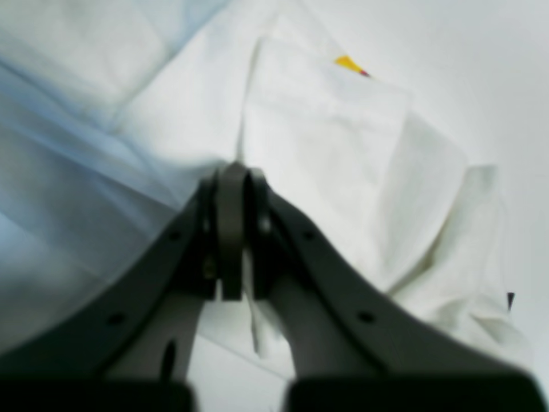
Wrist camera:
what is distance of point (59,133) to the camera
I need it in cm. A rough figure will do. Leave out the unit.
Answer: 13
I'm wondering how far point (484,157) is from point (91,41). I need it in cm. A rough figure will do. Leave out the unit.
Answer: 21
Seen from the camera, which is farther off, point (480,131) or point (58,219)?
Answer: point (480,131)
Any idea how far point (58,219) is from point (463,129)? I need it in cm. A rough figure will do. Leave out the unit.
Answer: 22
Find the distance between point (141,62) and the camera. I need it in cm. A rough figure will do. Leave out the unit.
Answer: 14
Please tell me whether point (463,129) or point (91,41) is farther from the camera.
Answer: point (463,129)
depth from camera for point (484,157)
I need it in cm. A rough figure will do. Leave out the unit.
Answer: 19
